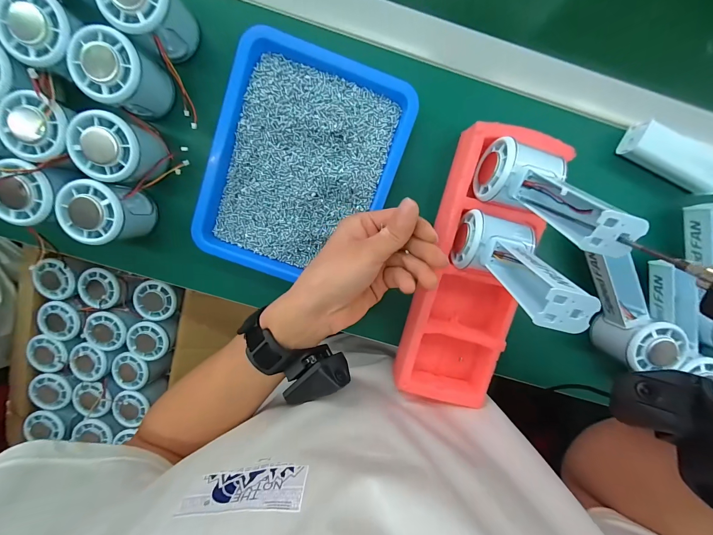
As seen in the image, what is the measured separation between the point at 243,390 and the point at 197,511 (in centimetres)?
11.8

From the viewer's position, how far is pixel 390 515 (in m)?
0.165

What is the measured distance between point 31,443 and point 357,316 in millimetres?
252

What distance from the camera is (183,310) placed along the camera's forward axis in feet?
1.420

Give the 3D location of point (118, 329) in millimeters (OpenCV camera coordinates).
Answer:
(-332, 86, 418)

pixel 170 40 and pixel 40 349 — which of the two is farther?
pixel 40 349

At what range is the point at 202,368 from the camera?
28.6 centimetres

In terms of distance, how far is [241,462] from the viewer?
7.99 inches

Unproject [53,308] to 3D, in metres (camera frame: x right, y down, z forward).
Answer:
(-0.413, 0.056, 0.408)

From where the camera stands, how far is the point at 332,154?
0.994 feet

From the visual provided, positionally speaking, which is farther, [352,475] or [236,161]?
[236,161]

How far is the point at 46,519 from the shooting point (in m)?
0.175

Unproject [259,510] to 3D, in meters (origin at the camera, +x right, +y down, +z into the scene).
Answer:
(-0.052, 0.130, 0.161)

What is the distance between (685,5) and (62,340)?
1.845 metres

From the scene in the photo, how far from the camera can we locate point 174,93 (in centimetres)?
29.7

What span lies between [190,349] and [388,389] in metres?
0.310

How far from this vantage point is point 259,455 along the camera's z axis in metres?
0.208

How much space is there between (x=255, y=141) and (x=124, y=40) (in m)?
0.118

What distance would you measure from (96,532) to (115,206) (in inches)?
9.20

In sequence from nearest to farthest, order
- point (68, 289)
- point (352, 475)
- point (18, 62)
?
point (352, 475)
point (18, 62)
point (68, 289)

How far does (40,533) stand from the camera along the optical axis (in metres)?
0.168

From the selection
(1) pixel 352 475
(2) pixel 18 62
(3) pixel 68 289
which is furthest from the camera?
(3) pixel 68 289

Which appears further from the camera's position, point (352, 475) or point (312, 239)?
point (312, 239)
